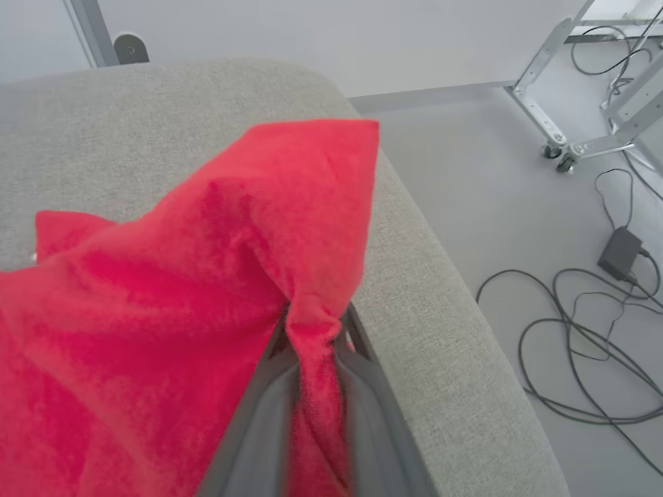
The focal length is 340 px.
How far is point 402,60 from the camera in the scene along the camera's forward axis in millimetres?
686

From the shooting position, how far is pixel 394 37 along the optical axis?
2.096ft

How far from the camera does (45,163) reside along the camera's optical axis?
23.1cm

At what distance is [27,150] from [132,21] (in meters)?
0.328

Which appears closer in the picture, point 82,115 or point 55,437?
point 55,437

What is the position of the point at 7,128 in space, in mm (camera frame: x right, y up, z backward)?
(-244, 92, -245)

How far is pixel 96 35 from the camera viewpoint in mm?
423

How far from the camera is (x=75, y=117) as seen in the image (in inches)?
10.45

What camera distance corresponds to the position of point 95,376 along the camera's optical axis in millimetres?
131

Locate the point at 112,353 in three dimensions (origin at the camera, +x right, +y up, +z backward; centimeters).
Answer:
(-9.0, -4.3, -13.2)

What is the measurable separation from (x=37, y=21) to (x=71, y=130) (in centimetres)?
24.9

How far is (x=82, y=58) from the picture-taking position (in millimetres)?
426

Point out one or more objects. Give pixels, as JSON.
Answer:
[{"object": "garment", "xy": [150, 310]}, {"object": "small power brick", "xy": [619, 252]}]

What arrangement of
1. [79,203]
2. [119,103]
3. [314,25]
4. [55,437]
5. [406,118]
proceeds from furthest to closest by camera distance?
1. [406,118]
2. [314,25]
3. [119,103]
4. [79,203]
5. [55,437]

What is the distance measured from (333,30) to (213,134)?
414mm

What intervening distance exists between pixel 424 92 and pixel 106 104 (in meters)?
0.677

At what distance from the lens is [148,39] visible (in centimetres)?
48.6

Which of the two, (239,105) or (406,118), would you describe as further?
(406,118)
